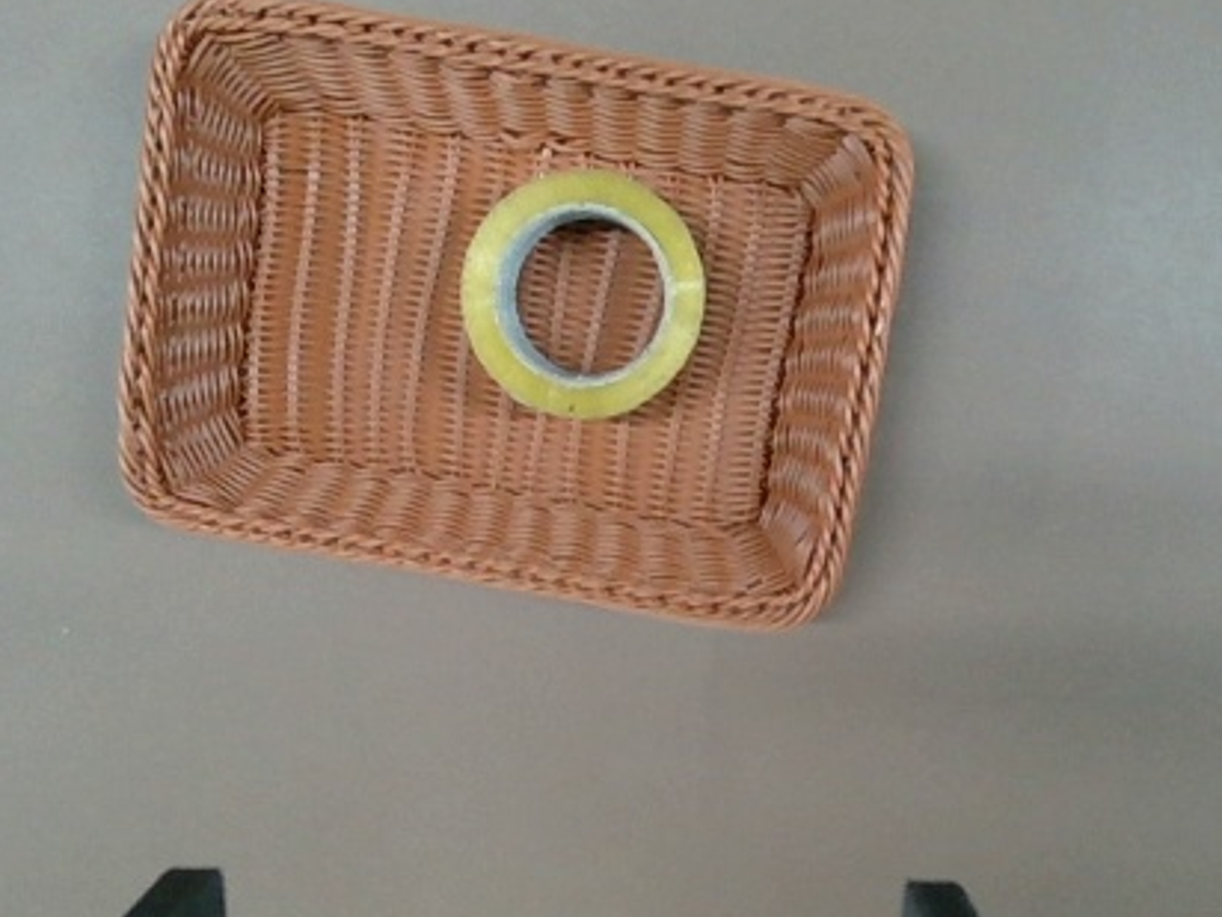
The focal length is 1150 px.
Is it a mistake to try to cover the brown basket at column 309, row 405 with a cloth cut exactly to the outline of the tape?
Yes

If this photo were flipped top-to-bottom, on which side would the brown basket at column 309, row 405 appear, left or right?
Left

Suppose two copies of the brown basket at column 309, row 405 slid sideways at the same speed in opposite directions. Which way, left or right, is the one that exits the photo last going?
Right

